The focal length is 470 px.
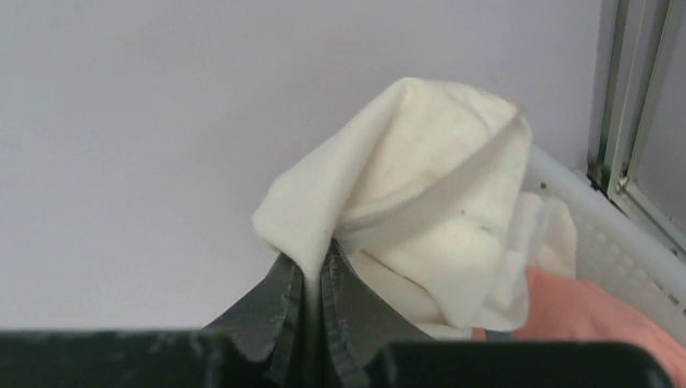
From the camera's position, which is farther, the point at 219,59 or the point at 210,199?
the point at 210,199

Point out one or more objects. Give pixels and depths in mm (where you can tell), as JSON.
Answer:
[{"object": "metal frame post", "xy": [632, 59], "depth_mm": 332}, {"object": "cream-white t-shirt", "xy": [427, 190]}]

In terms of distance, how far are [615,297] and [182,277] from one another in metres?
0.307

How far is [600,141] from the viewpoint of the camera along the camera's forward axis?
422mm

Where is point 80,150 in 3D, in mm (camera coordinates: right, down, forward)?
(-126, -21, 217)

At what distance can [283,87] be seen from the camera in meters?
0.242

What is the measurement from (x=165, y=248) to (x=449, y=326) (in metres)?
0.201

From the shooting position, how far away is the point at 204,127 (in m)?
0.238

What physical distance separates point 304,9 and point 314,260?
5.53 inches

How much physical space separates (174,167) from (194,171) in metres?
0.011

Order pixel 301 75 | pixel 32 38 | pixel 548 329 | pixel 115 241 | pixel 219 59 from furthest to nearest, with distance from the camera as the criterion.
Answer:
pixel 548 329 → pixel 115 241 → pixel 301 75 → pixel 219 59 → pixel 32 38

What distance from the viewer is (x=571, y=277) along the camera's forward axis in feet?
1.203

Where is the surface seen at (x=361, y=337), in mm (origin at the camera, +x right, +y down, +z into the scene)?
(3, 23, 74)

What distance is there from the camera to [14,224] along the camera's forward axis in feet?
0.767

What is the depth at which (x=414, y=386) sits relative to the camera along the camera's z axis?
32mm

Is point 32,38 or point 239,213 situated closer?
point 32,38

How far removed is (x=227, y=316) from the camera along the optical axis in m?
0.085

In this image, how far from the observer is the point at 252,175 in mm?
279
